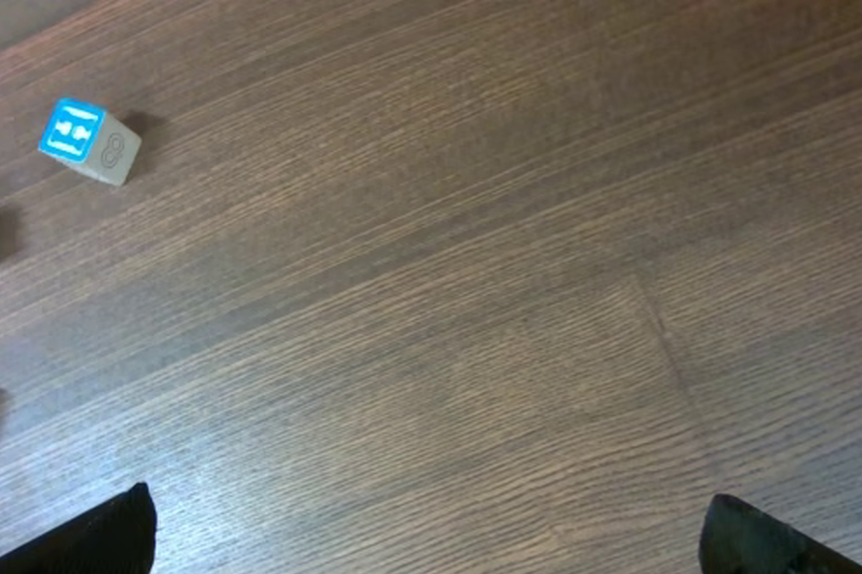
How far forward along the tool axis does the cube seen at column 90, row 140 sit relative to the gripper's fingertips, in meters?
0.223 meters.

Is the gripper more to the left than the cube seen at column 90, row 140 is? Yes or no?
No.

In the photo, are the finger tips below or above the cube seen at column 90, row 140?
Below.

